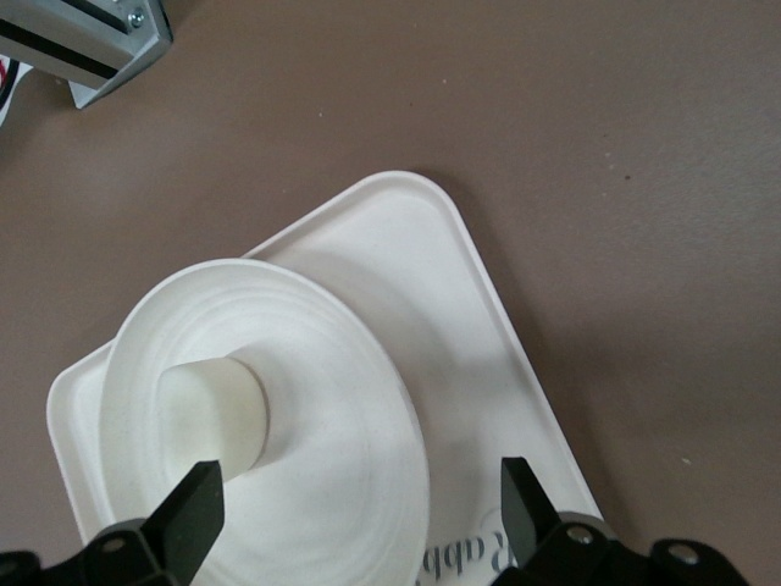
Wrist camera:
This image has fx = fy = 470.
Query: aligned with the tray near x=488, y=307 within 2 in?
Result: Nope
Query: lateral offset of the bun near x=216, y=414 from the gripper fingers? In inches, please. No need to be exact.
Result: left: 3
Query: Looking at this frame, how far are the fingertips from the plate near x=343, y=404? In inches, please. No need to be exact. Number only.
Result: 3
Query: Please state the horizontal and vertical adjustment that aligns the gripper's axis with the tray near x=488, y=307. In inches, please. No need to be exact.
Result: right: 2, up: 2
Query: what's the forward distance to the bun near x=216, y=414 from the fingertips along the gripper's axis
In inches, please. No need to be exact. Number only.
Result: 2
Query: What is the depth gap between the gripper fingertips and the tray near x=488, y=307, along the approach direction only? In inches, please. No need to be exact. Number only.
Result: 2
